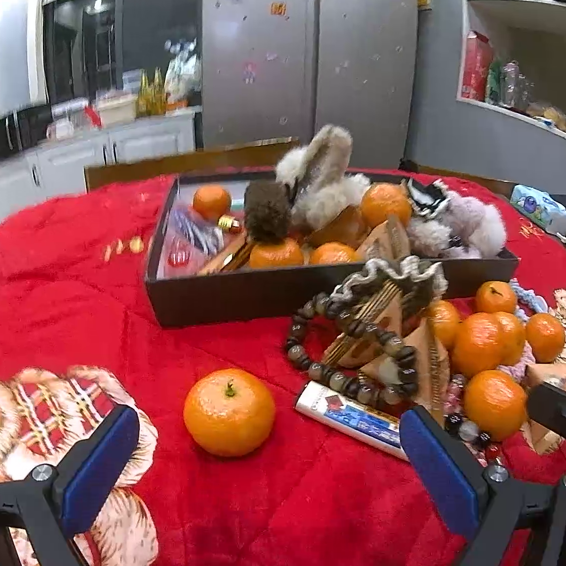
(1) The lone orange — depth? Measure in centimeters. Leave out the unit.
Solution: 12.4
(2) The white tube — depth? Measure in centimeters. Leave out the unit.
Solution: 14.4
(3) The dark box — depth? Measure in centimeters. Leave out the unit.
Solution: 18.9
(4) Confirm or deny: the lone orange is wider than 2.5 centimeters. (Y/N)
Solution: Y
